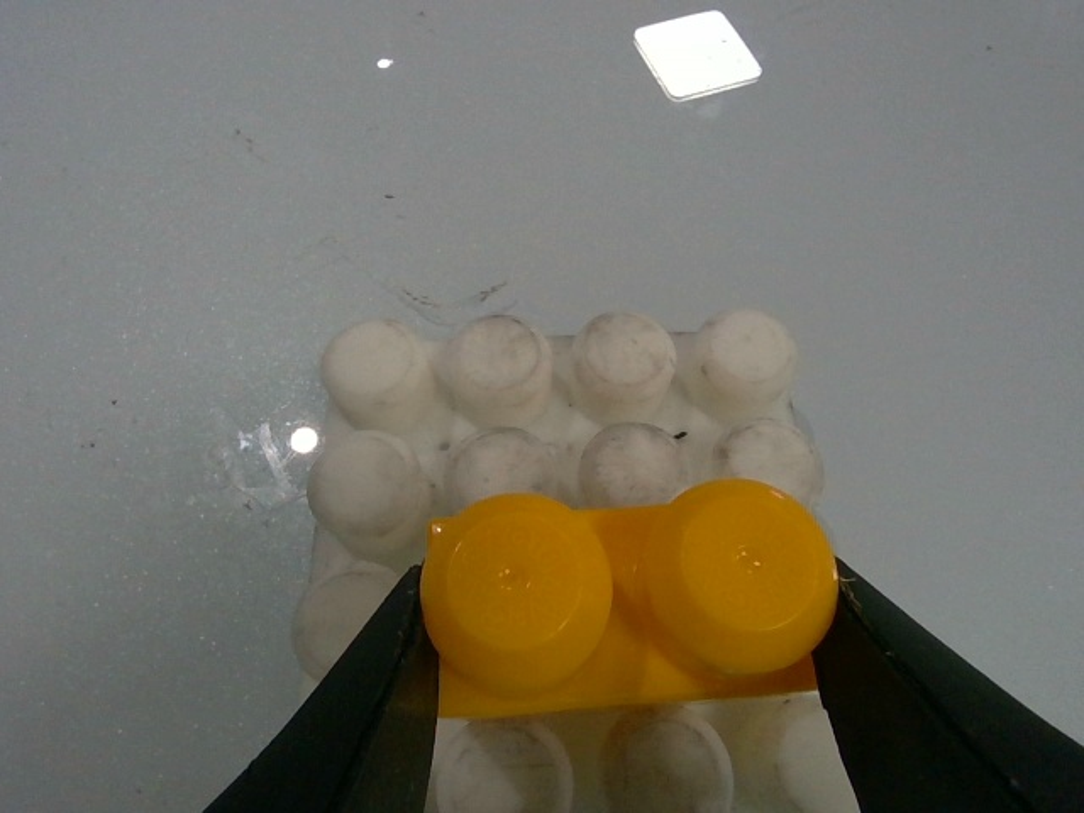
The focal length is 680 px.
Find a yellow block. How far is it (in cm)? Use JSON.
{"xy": [698, 597], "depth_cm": 8.2}
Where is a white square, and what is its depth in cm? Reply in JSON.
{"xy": [698, 58], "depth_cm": 25.5}
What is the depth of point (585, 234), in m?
0.216
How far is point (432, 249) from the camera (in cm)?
21.3
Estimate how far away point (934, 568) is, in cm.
17.1
